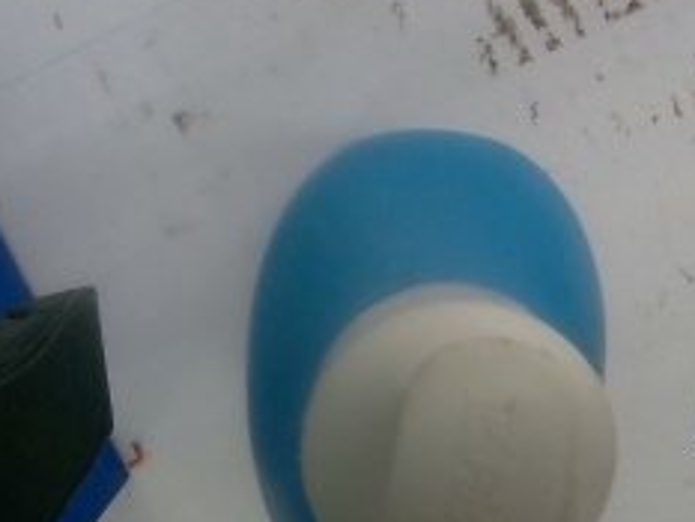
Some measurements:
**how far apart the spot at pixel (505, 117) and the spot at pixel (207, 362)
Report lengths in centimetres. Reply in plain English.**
The spot at pixel (505, 117) and the spot at pixel (207, 362) are 15.0cm apart.

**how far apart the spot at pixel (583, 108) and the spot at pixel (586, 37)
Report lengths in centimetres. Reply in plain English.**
The spot at pixel (583, 108) and the spot at pixel (586, 37) are 2.6cm apart.

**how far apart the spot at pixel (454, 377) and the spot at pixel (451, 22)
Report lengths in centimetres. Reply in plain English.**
The spot at pixel (454, 377) and the spot at pixel (451, 22) are 20.8cm apart.

